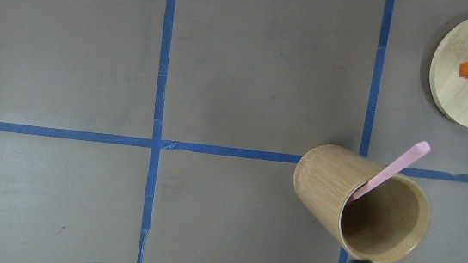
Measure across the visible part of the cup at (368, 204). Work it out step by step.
True span ≈ 14.2 cm
Endpoints: (313, 149), (413, 248)
Apparent span = √((413 − 313)² + (248 − 149)²) = 141 px
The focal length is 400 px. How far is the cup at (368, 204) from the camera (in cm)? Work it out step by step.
Depth = focal length × true span / apparent span = 400 × 14.2 / 141 = 40.3 cm
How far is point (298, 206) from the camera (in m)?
0.466
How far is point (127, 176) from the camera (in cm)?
45.3
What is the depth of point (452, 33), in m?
0.435
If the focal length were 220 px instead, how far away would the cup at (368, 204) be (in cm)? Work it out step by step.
Depth = focal length × true span / apparent span = 220 × 14.2 / 141 = 22.2 cm
